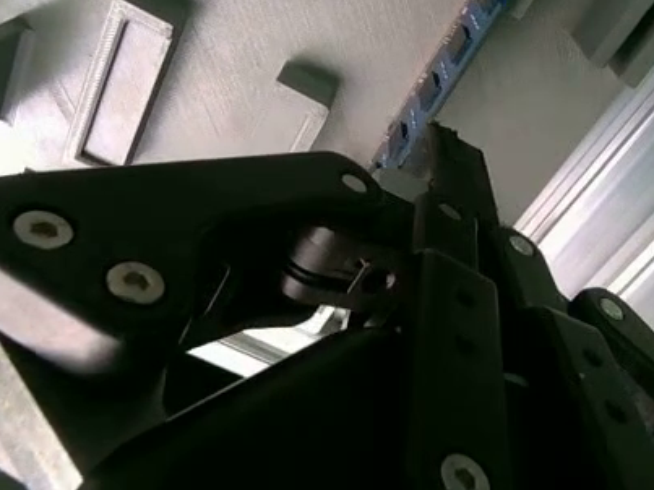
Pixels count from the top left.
| foreground pick, the surface at 335,39 vs the surface at 114,253 | the surface at 114,253 |
| distance camera to the surface at 335,349 | 3 inches |
| dist the surface at 425,385 to the surface at 352,55 | 5 inches |
| closer: the surface at 352,55 or the surface at 594,244 | the surface at 352,55 |
